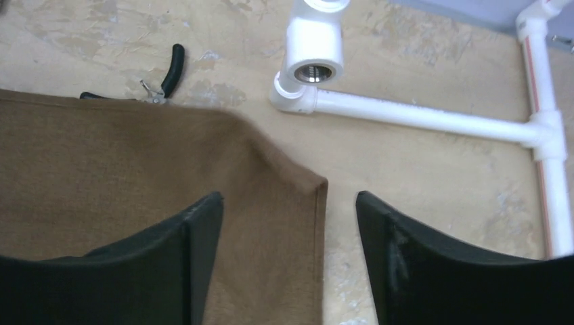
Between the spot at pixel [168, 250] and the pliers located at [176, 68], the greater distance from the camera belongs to the pliers located at [176, 68].
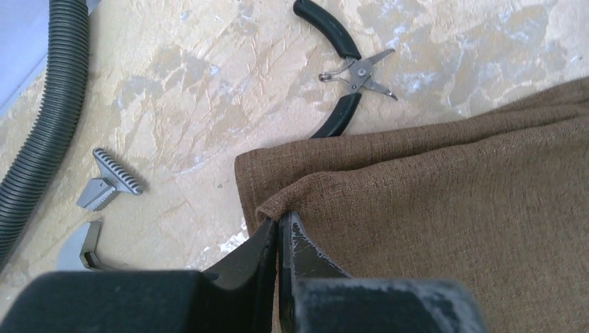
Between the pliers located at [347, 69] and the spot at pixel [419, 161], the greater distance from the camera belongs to the pliers located at [347, 69].
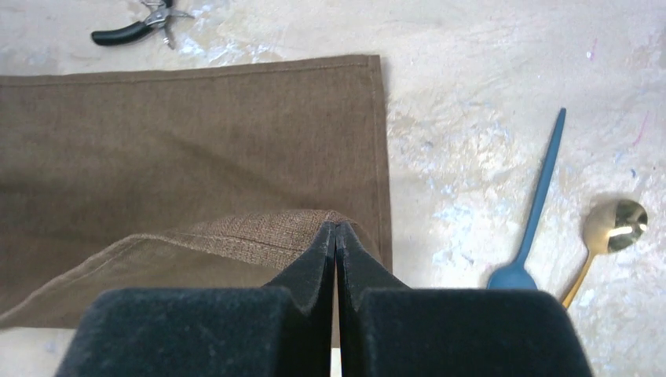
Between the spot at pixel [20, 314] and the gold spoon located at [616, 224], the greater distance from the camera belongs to the spot at pixel [20, 314].
